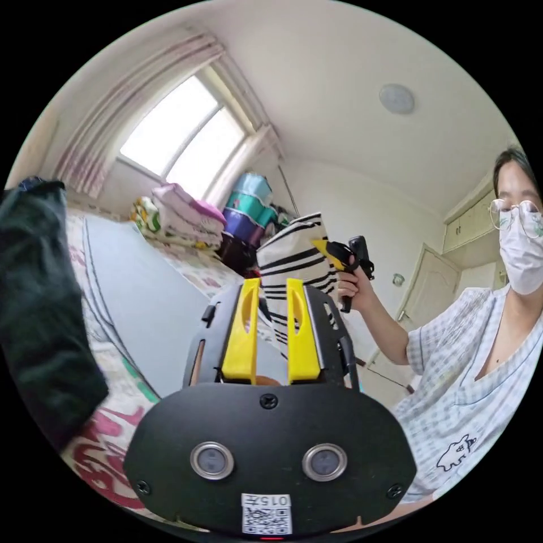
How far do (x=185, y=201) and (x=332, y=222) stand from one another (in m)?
2.47

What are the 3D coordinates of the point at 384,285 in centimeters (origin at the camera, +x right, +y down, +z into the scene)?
(198.5, 16.5, 239.1)

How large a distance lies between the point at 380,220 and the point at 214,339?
3.31m

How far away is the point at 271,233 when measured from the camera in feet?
8.31

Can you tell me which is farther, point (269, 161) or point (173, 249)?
point (269, 161)

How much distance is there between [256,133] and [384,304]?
12.368ft

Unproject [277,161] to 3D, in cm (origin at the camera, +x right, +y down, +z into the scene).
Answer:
(10.9, -249.0, 291.3)

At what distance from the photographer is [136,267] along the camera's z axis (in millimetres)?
604

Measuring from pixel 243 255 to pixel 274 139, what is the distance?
7.572 ft

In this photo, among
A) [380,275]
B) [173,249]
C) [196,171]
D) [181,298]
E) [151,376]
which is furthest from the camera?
[380,275]

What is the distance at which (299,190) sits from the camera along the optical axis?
2971mm

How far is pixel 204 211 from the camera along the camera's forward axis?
151.3cm

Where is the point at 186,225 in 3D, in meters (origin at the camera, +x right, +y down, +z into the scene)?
(-0.852, -0.509, 1.402)

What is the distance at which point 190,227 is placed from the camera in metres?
1.45

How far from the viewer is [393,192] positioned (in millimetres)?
2328

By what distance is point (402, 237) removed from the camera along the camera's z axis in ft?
7.52

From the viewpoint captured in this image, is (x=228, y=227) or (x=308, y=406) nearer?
(x=308, y=406)

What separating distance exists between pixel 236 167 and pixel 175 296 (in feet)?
7.92

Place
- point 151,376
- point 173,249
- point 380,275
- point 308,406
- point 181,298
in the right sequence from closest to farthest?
1. point 308,406
2. point 151,376
3. point 181,298
4. point 173,249
5. point 380,275

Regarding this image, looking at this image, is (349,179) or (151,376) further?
(349,179)

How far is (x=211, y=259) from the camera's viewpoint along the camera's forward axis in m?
1.71

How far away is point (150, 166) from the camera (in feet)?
4.46

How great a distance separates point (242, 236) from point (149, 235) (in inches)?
56.08
